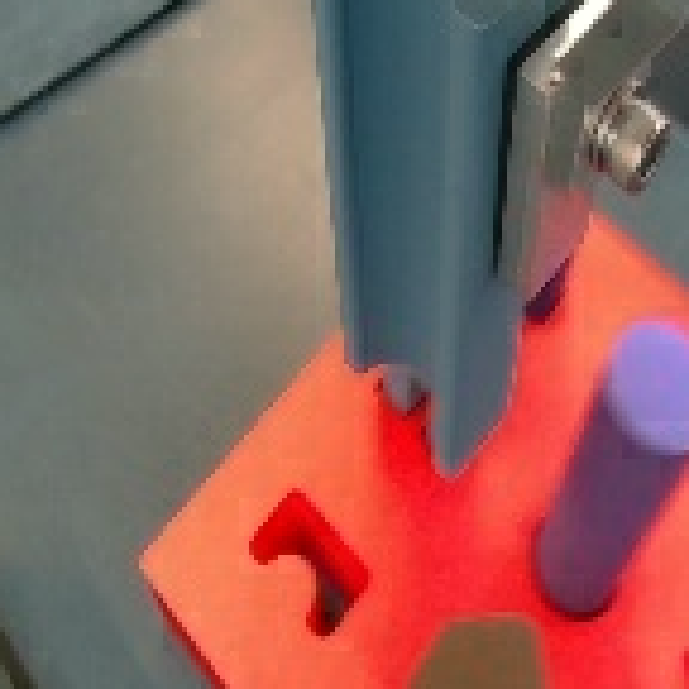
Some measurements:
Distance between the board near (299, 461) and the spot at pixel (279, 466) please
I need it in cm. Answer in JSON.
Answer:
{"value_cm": 0.8}
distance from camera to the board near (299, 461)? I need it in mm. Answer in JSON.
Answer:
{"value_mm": 303}
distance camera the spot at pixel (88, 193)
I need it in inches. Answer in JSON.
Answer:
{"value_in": 16.8}
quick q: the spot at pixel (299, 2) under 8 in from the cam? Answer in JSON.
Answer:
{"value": false}
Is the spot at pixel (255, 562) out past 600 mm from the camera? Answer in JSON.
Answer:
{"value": false}
